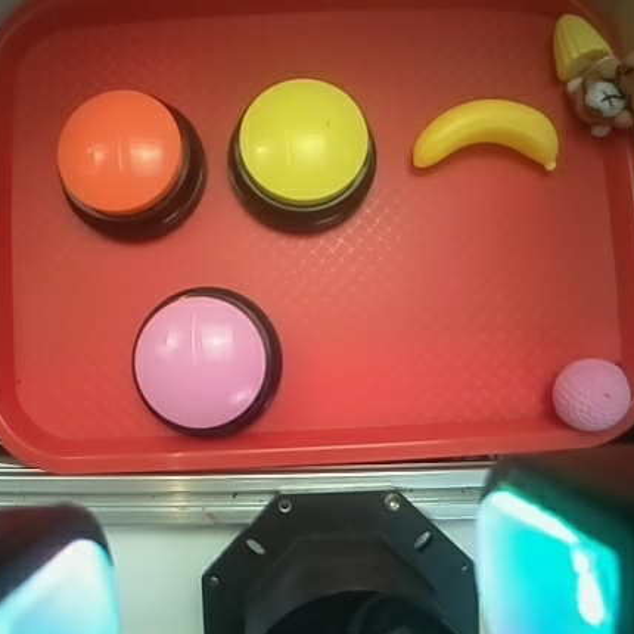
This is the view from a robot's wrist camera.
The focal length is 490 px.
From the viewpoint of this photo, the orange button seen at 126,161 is 26.4 centimeters away.
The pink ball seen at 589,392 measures 4.2 centimeters across.
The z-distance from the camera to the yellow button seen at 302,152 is 26.2 centimeters.
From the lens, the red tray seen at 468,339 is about 29.6 centimeters away.
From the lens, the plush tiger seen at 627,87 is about 26.1 centimeters away.
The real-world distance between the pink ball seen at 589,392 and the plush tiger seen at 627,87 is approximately 17.8 centimeters.
